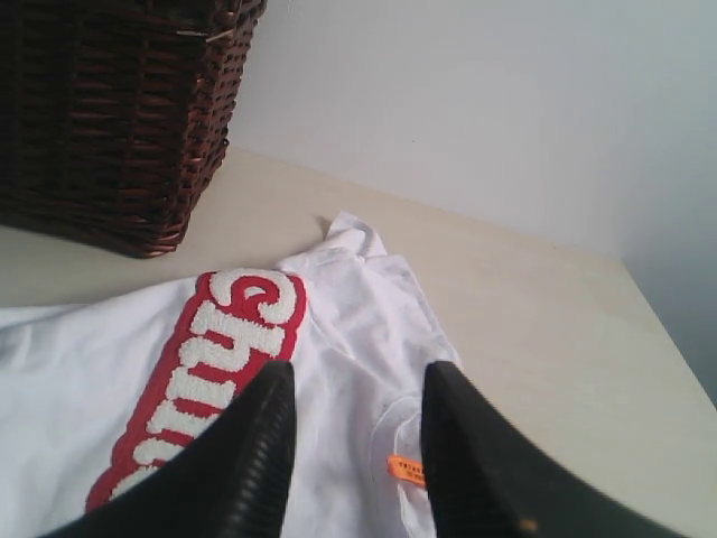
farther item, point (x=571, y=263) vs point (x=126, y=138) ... point (x=571, y=263)
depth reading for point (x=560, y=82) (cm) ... 62.8
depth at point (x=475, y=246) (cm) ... 68.2
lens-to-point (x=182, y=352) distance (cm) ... 39.0
